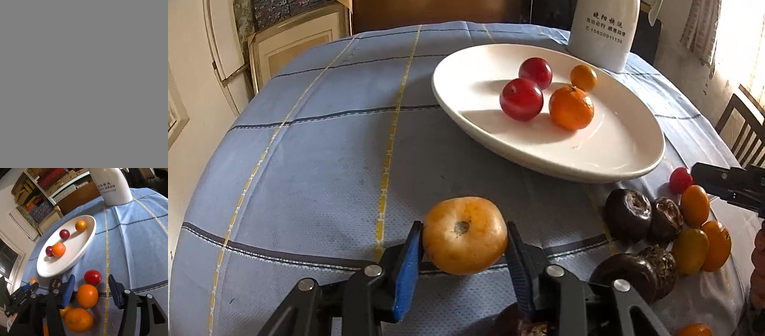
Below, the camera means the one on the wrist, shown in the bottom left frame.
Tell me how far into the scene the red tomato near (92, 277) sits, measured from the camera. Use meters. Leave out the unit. 0.126
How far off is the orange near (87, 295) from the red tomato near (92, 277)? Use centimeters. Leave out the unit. 3.2
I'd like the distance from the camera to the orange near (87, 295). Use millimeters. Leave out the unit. 106
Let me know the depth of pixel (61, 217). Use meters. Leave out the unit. 1.131
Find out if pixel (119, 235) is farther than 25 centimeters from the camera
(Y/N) N
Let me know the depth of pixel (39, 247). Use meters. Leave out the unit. 0.518
